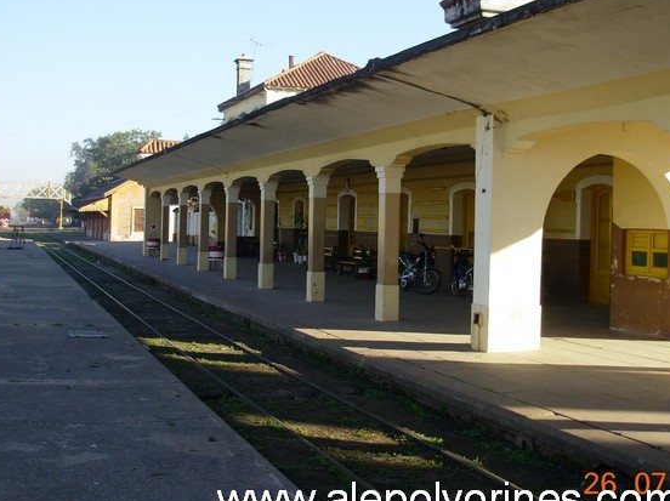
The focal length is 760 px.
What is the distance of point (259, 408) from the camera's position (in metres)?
7.85

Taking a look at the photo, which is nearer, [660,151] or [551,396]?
[551,396]

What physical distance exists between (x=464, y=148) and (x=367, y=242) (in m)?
8.53

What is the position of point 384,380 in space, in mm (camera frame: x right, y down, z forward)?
(578, 1523, 9011)

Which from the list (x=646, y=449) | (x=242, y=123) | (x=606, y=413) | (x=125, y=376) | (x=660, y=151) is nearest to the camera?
(x=646, y=449)

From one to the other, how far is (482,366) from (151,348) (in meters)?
5.15

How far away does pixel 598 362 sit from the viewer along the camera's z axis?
30.3ft

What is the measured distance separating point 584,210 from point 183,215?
17.1 meters

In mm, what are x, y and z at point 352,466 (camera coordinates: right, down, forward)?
(138, 1685, 6013)

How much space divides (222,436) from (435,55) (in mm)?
4667

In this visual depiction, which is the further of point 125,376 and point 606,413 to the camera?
point 125,376

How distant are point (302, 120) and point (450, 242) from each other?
6009mm

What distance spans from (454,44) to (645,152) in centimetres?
372

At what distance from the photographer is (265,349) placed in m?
11.8

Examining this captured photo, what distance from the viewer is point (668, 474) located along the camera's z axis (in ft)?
17.0

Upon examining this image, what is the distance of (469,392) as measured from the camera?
24.8 feet

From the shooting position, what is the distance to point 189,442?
6.09 m

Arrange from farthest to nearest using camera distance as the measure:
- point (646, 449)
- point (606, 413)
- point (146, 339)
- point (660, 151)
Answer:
1. point (146, 339)
2. point (660, 151)
3. point (606, 413)
4. point (646, 449)

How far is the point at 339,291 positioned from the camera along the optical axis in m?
18.2

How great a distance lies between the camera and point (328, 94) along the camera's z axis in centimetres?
1122

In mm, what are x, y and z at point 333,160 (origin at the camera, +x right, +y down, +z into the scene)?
(-36, -1780, 15082)

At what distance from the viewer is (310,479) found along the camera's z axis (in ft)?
18.6

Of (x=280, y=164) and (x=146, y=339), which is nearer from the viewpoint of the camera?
(x=146, y=339)
